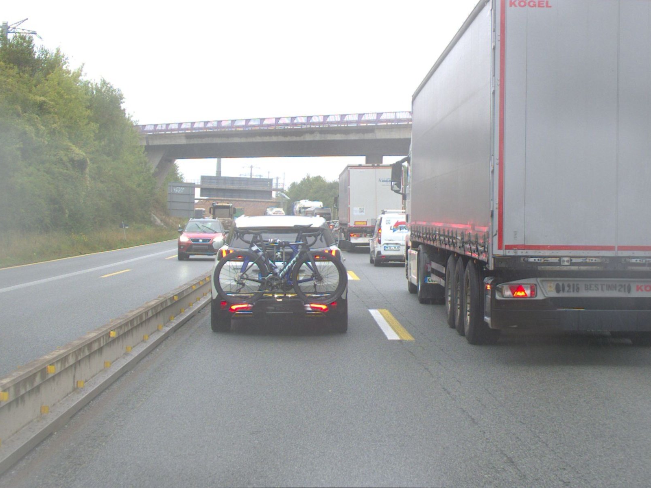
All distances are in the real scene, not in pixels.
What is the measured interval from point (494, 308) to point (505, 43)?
104 inches

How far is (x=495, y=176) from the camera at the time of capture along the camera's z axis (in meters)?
14.1

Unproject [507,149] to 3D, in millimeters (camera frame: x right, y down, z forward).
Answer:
(1823, -943, 13970)

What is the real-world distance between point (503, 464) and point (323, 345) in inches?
328

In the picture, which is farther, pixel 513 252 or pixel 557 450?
pixel 513 252

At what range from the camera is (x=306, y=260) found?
16.9 m

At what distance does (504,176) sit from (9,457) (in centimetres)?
717

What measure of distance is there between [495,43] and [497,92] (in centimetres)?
50

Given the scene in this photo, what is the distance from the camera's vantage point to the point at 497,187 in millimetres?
14145

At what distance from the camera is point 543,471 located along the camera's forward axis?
8.61 meters

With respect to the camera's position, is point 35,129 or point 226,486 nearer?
point 226,486

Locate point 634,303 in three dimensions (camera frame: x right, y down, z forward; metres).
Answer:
(3.64, 0.69, 16.38)

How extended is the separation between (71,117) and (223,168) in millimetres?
62588

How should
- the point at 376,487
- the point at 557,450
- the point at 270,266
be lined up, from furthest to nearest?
1. the point at 270,266
2. the point at 557,450
3. the point at 376,487

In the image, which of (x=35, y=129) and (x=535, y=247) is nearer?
(x=535, y=247)

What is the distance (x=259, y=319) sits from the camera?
17.1 m

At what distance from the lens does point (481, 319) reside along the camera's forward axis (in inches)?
677

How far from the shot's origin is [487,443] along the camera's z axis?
376 inches

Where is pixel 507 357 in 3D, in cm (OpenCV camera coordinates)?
(184, 114, 1412)

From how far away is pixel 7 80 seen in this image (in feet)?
233

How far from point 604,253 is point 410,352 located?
3.01 metres

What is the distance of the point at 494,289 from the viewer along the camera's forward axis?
46.3ft

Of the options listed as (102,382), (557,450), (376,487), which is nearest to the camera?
(376,487)
